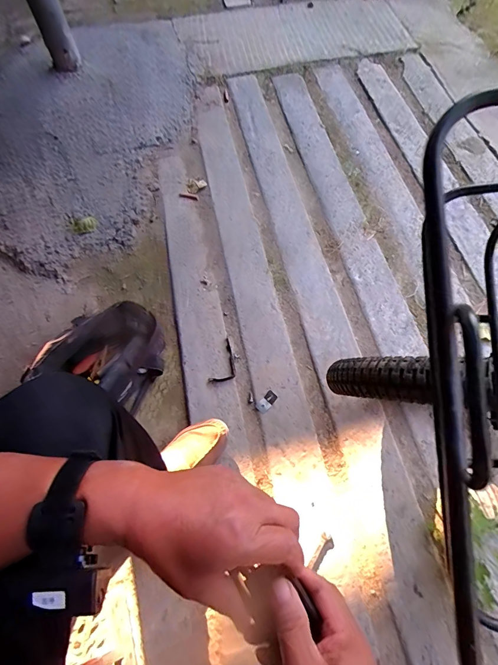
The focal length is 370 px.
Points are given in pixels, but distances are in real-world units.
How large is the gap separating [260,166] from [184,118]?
0.320 m

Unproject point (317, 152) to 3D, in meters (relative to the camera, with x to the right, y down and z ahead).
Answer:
(0.215, -0.561, 1.161)

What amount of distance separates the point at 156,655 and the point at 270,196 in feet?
3.546

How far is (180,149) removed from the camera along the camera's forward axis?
117.8 cm

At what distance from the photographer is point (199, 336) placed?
906 millimetres

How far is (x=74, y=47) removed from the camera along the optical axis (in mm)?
1150

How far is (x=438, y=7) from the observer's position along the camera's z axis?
1.440 metres

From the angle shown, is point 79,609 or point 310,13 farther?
point 310,13

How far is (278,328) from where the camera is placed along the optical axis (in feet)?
2.986

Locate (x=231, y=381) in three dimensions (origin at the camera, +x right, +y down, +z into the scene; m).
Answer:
(-0.041, 0.114, 0.856)

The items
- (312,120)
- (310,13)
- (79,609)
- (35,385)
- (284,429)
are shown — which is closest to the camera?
(79,609)

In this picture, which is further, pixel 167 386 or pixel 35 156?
pixel 35 156

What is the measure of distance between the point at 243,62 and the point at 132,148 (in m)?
0.540

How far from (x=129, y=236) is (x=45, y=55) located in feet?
2.437

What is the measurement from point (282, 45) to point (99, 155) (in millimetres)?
788

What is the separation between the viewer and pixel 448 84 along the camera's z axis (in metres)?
1.260

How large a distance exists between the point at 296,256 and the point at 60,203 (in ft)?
2.444

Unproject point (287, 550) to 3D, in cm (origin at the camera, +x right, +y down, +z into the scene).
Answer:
(2.9, 16.5, 28.1)

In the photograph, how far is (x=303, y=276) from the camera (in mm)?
967

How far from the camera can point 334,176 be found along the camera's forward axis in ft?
3.644

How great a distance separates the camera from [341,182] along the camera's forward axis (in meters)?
1.095

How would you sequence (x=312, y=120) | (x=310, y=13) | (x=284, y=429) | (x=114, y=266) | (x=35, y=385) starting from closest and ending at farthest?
(x=35, y=385)
(x=284, y=429)
(x=114, y=266)
(x=312, y=120)
(x=310, y=13)

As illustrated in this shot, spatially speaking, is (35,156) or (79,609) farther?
(35,156)
